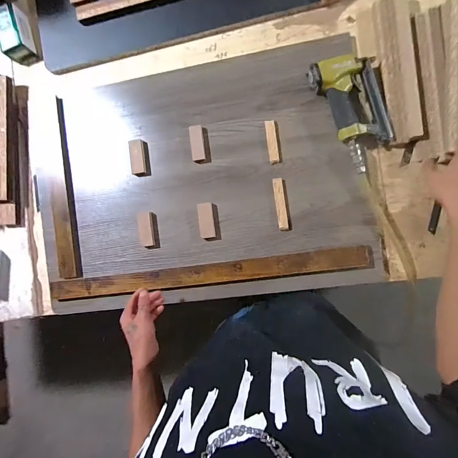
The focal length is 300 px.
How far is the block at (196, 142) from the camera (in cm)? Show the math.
Edges: (195, 125), (199, 163)
True size ≈ 8.8 cm
Size in pixels = √((199 − 195)² + (163 − 125)²) = 38 px
Distance from the camera = focal length × true size ÷ size in pixels = 300 × 8.8 ÷ 38 = 69.5 cm
